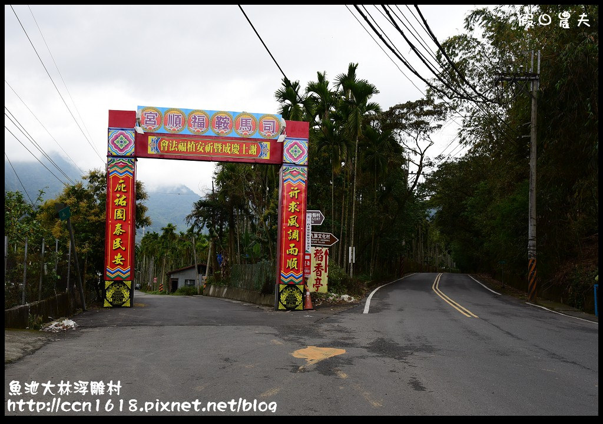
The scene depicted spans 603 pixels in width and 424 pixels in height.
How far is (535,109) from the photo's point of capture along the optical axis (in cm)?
2342

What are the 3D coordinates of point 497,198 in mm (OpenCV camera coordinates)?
(12325, -868, 32094)

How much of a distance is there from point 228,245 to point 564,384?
3971 centimetres

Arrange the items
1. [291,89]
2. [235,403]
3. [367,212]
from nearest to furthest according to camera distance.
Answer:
[235,403], [291,89], [367,212]

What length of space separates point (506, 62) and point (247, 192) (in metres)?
16.3

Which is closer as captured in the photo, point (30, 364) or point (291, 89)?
point (30, 364)

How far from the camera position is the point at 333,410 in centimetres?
538

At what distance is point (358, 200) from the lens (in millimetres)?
37500

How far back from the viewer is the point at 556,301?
76.5 ft

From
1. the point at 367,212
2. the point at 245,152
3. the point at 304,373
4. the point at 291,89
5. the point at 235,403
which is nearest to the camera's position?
the point at 235,403

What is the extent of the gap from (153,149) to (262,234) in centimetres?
1352

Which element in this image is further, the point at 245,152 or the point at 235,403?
the point at 245,152

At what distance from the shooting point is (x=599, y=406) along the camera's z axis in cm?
571

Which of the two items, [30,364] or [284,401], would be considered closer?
[284,401]

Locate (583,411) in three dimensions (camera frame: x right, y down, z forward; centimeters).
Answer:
(308, 217, 558)

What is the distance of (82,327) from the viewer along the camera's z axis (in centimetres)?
1241

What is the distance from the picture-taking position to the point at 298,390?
6211 mm

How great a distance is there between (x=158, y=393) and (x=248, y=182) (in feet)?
79.5

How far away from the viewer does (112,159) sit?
17922 mm

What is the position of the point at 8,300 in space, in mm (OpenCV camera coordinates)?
(-6163, 1864, 10758)

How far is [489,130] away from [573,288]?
11892 mm

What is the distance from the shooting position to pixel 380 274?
44.3 m

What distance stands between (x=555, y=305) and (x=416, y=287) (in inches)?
463
